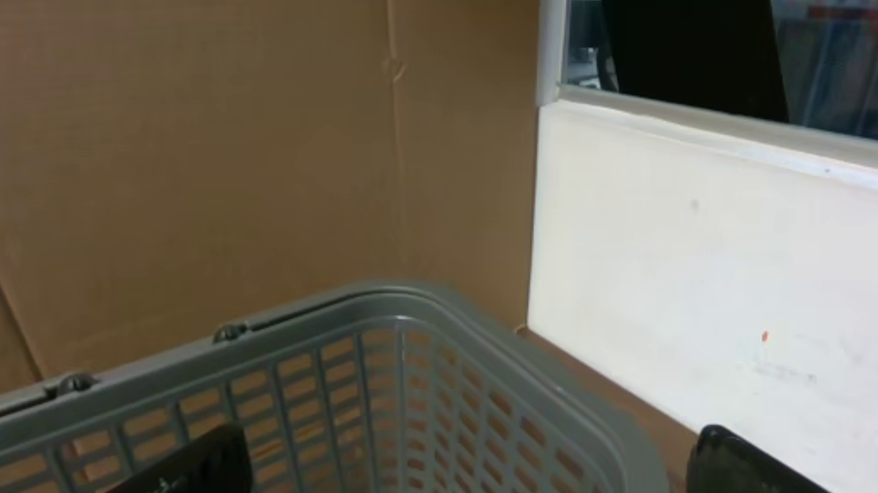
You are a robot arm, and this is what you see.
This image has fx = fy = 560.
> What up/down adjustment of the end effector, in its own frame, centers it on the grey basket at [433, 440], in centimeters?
Go 28.8 cm down.
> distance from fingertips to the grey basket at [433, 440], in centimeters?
41.6 cm in a straight line.
